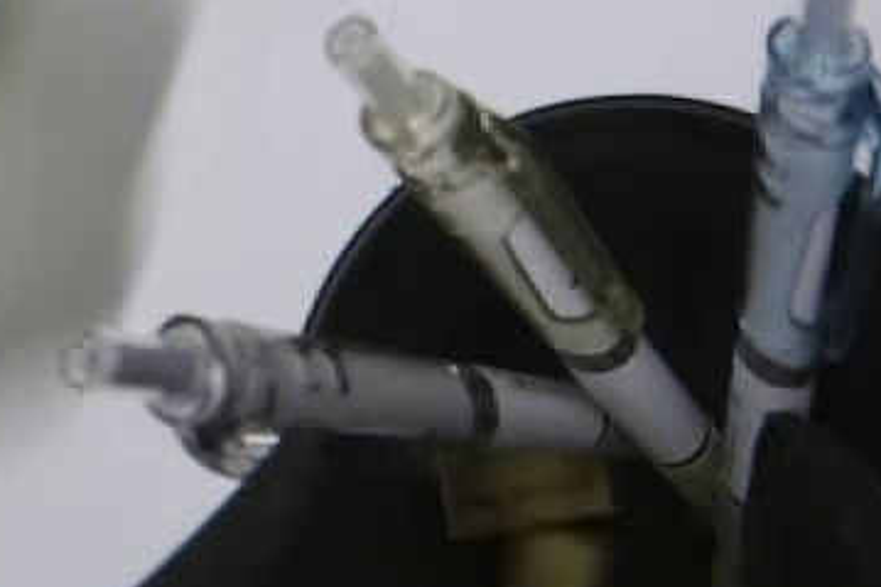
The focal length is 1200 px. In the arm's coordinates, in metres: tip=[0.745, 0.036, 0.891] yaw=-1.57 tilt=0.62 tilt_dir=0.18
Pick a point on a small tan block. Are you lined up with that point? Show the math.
Small tan block: pixel (543, 544)
Spot straight below the gripper: (595, 508)
Offset right in the picture ~ -0.008 m
Offset up in the picture ~ -0.006 m
Picture right, in the arm's axes = (cos(yaw), sin(yaw)) = (cos(-1.57), sin(-1.57)) = (0.001, -1.000)
Picture up, in the arm's axes = (-sin(yaw), cos(yaw)) = (1.000, 0.001)
Move = offset right * picture right + offset up * picture up = -0.008 * (0.001, -1.000) + (-0.006) * (1.000, 0.001) = (-0.006, 0.008) m
New position = tip + move = (0.745, 0.036) + (-0.006, 0.008) = (0.739, 0.044) m
Length of the move = sqrt((-0.006)**2 + 0.008**2) = 0.010 m
Lined up (within 0.02 m)? 0.010 < 0.02, so yes
